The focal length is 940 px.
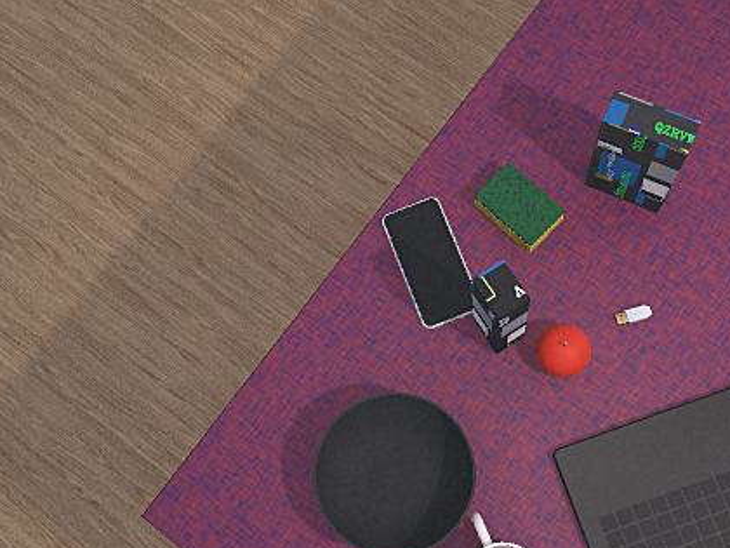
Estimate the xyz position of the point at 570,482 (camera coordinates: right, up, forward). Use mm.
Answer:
(224, -226, 999)

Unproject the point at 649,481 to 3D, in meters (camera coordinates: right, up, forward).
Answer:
(0.306, -0.223, 0.989)

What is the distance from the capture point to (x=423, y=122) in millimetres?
1898

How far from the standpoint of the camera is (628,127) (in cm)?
93.5

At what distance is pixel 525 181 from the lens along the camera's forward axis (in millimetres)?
1081

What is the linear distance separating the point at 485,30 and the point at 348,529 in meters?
1.250

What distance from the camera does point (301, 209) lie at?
1.878 metres

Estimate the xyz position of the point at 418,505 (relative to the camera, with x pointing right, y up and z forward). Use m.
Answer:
(0.059, -0.255, 1.021)

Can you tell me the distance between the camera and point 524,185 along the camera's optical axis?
1.081 metres

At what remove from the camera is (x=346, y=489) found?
1.026m

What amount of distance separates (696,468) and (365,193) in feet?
3.346

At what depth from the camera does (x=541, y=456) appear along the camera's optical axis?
1023 millimetres

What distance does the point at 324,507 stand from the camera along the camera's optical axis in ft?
3.233

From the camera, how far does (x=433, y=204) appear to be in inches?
43.82
